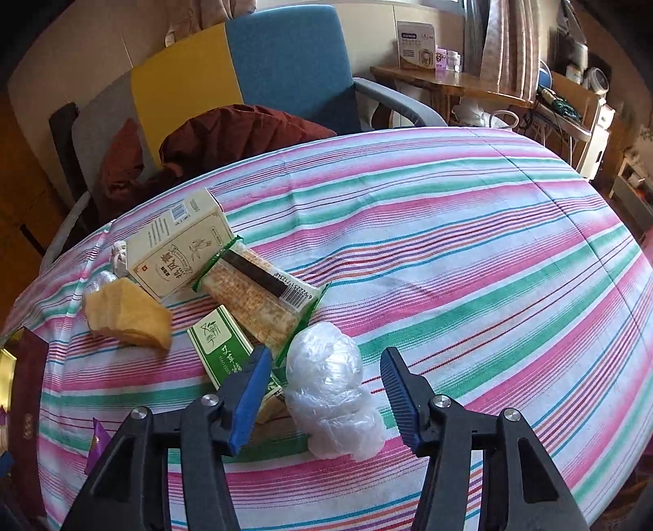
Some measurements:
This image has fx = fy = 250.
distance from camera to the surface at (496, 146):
11.6 inches
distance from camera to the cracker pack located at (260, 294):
6.3 inches
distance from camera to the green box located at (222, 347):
5.2 inches
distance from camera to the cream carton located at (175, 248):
7.0 inches
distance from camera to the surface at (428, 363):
5.5 inches
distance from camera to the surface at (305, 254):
8.0 inches
